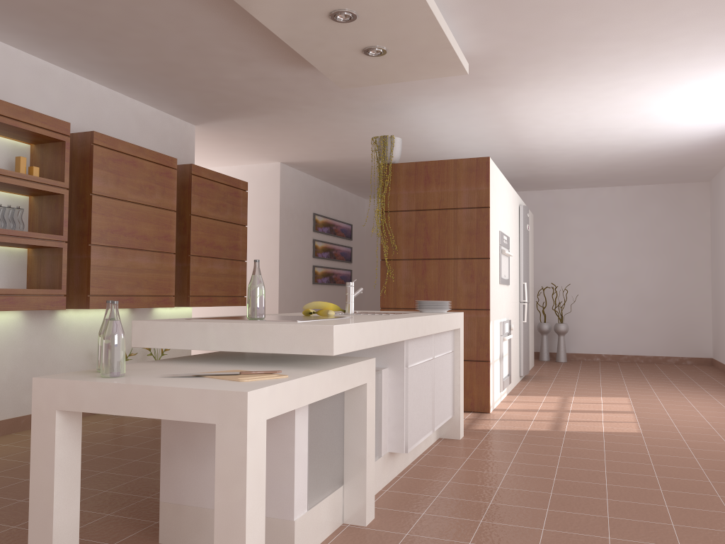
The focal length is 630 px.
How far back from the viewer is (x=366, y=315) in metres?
3.18

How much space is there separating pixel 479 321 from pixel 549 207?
497 cm

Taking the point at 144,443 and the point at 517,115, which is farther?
the point at 517,115

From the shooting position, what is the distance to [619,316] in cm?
891

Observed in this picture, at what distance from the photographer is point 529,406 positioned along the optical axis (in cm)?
519

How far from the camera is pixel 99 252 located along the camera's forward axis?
168 inches

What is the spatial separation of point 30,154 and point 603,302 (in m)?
7.54

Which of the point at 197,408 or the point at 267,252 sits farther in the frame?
the point at 267,252

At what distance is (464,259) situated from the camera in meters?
4.96

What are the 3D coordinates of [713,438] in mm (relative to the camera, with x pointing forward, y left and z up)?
(4020, -2246, -1068)

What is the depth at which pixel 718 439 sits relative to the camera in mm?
3999

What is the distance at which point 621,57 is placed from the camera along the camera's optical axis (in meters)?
4.19

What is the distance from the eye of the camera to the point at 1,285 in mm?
3901

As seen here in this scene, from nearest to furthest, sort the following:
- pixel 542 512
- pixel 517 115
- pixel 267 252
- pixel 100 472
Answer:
pixel 542 512 < pixel 100 472 < pixel 517 115 < pixel 267 252

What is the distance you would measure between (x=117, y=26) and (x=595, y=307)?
24.3 ft

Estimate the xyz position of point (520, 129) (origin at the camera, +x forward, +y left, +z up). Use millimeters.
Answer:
(5979, -1500, 1358)

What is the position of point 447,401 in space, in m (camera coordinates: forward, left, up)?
(3.79, -0.52, -0.78)

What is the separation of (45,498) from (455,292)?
3587 mm

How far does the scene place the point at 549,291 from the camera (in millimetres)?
9260

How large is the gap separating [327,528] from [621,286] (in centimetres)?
764

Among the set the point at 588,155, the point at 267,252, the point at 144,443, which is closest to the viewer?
the point at 144,443

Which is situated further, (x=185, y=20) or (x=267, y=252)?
(x=267, y=252)

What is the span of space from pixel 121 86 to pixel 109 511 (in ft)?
11.1
